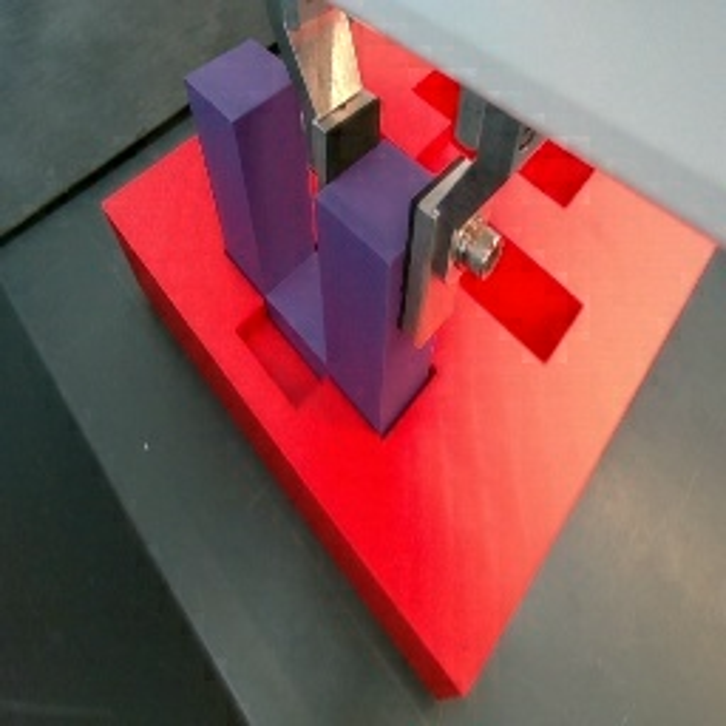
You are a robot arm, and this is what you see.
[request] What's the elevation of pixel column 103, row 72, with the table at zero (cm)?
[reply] Roughly 3.5 cm
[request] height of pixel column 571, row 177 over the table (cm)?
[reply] Roughly 4.2 cm
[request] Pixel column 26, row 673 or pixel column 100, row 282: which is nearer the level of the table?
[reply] Pixel column 100, row 282
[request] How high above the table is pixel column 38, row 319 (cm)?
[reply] Roughly 0.0 cm
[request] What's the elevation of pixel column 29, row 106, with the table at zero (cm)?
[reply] Roughly 3.7 cm
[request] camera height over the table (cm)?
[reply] Roughly 21.1 cm
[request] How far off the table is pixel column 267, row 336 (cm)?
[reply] Roughly 4.5 cm
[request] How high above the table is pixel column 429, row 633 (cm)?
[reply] Roughly 5.3 cm
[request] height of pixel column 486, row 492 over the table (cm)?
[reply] Roughly 5.3 cm
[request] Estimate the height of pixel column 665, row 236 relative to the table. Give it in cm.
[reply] Roughly 5.3 cm
